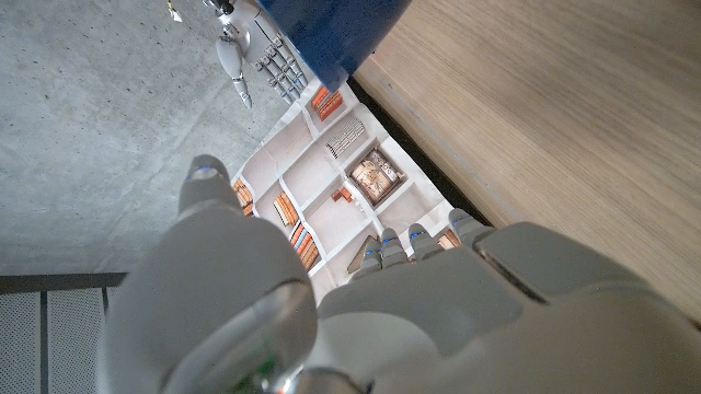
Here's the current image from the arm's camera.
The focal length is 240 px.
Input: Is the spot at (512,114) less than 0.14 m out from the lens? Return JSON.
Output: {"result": false}
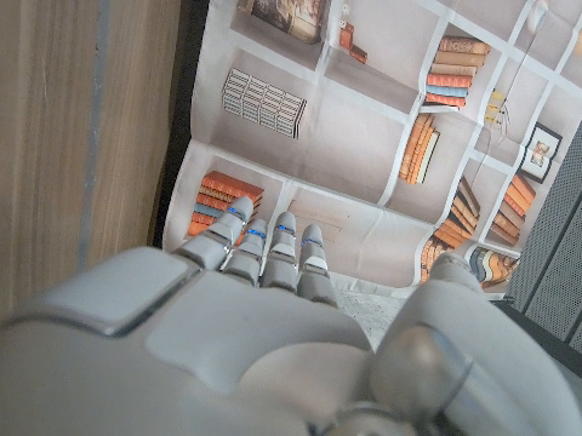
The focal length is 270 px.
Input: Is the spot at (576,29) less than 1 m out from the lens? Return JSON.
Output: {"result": true}
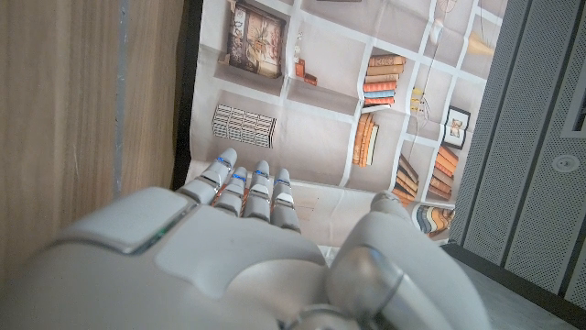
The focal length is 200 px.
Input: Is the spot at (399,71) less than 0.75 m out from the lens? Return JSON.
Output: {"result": true}
